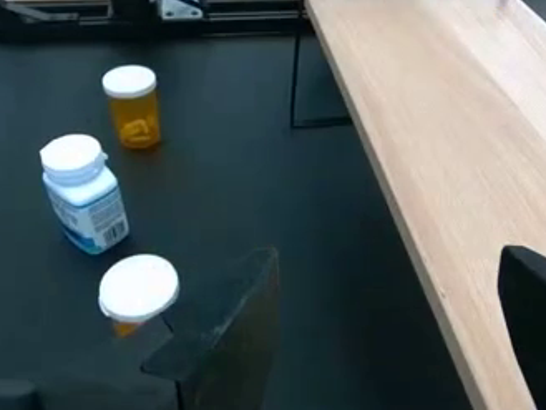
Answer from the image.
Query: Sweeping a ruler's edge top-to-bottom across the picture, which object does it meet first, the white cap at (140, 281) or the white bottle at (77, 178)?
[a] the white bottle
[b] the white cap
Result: [a] the white bottle
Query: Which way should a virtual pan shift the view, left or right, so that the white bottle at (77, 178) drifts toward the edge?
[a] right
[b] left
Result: [a] right
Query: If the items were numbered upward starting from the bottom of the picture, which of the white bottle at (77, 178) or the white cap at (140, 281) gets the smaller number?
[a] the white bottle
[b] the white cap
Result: [b] the white cap
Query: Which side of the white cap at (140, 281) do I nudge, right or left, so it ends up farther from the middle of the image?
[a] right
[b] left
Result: [a] right
